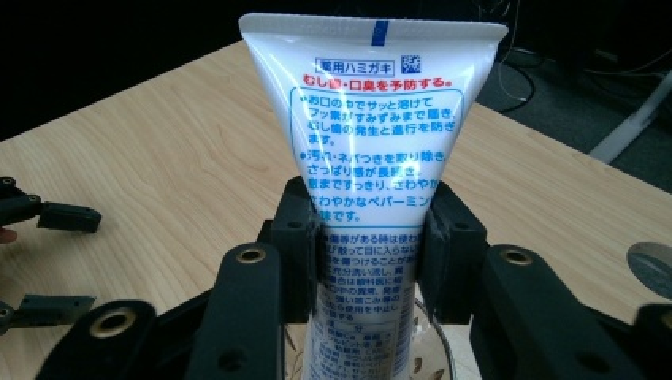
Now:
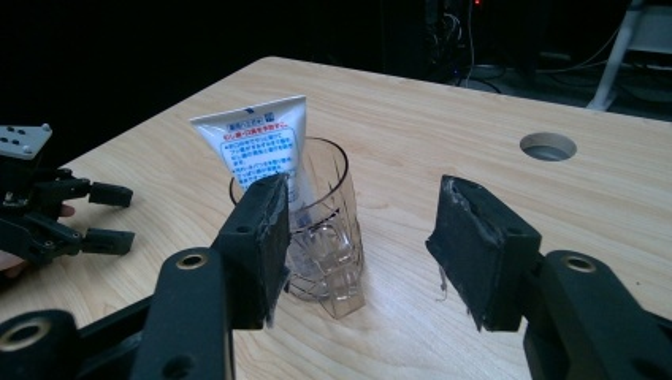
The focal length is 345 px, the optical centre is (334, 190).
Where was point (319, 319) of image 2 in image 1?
out of view
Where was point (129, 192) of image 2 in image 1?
[96, 217]
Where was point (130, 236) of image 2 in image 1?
[88, 303]
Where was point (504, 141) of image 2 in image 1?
[605, 246]
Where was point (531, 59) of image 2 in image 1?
[580, 58]
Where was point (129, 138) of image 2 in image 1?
[107, 110]
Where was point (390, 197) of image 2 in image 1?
hidden
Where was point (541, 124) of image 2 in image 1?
[655, 227]
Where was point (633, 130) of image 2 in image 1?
out of view
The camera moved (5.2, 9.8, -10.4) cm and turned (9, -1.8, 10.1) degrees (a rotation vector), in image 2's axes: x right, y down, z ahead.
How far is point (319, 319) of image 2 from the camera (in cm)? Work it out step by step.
In image 1: out of view, so can't triangulate
Depth by eye ~ 24.8 cm
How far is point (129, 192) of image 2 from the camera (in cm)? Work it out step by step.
In image 1: (96, 217)
Lens distortion: small
With the camera's turn undone = (96, 217) rotated by (-9, 1.8, -10.1) degrees = (117, 313)
Shift in y = 313 - 192 = 121 px
Pixels from centre = 313 - 190 = 123 px
Depth = (focal length * move down - pixels from centre * move ahead) / shift = (345 * 9.8 - 123 * (-10.4)) / 121 = (3381 - (-1279.2)) / 121 = 4660.2 / 121 = 38.5 cm
